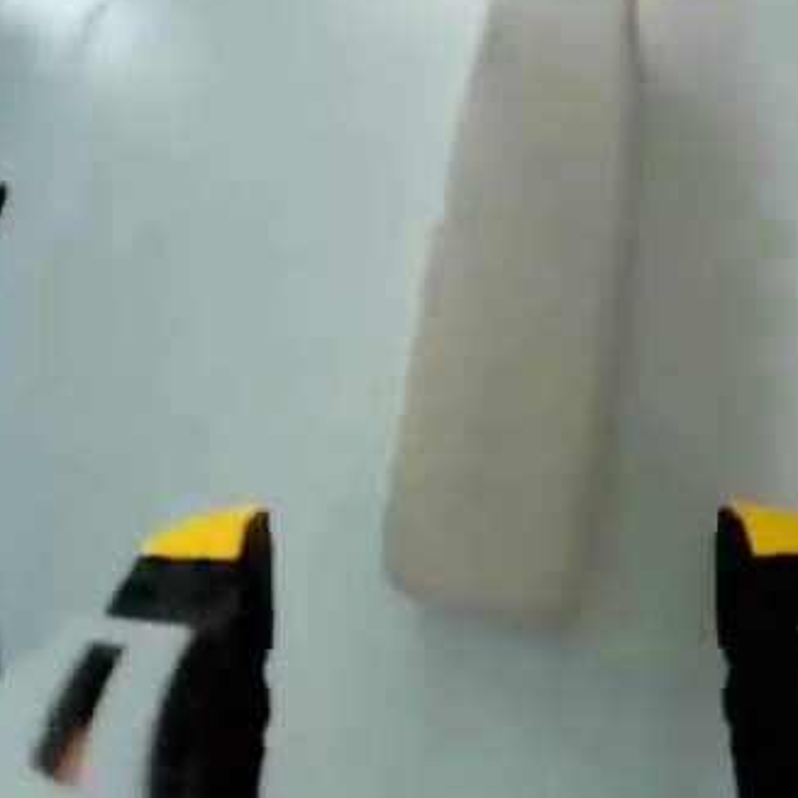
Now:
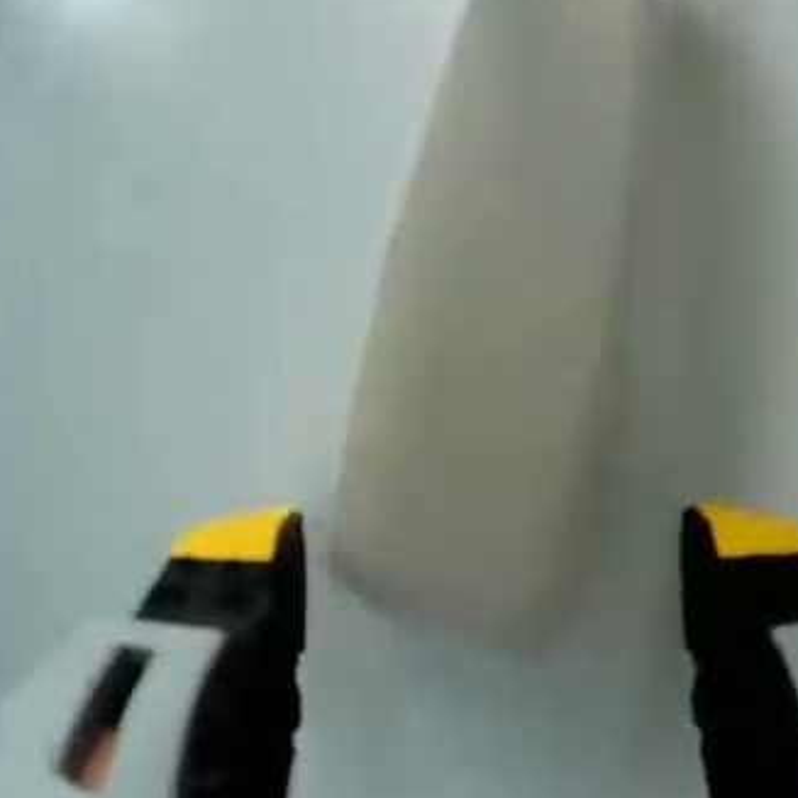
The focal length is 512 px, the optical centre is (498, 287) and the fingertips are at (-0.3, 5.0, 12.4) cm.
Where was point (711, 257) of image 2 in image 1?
[707, 285]
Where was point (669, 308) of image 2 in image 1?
[675, 333]
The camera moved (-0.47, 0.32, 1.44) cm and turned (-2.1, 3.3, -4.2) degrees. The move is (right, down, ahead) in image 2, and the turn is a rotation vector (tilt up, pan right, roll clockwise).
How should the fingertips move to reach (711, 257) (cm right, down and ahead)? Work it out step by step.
Match in image 1: (707, 285)
Lens distortion: small
With the camera's turn undone = (707, 285) rotated by (2.1, -3.3, 4.2) degrees = (674, 280)
Parallax in x = 674 - 711 = -37 px
Pixels from centre = 674 - 498 = 176 px
Depth = (focal length · move right - pixels from centre · move ahead) / parallax = (512 · (-0.47) - 176 · 1.44) / (-37) = (-240.64 - 253.44) / (-37) = -494.08 / (-37) = 13.4 cm
Right of the camera ≈ 6.0 cm
Down from the camera ≈ -0.8 cm
From the fingertips = (right, down, depth) - fingertips = (6.0, -0.8, 13.4) - (-0.3, 5.0, 12.4) = (6.3, -5.8, 1.0) cm
Is that point where the fingertips would close? no
